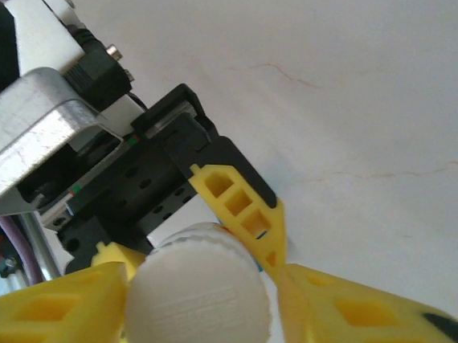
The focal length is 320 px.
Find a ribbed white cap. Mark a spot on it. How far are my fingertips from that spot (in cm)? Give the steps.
Where the fingertips would meet: pixel (203, 277), depth: about 9.4 cm
Ribbed white cap: pixel (198, 301), depth: about 8.5 cm
Ahead = object depth - fingertip depth = 8.5 - 9.4 = -0.9 cm
Right of the fingertips: about -0.2 cm
Down from the fingertips: about 0.3 cm
Distance = sqrt(ahead^2 + right^2 + down^2) = sqrt((-0.9)^2 + (-0.2)^2 + 0.3^2) = 1.0 cm
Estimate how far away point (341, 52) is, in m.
0.36
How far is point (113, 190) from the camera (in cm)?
15.2
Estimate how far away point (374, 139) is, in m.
0.33
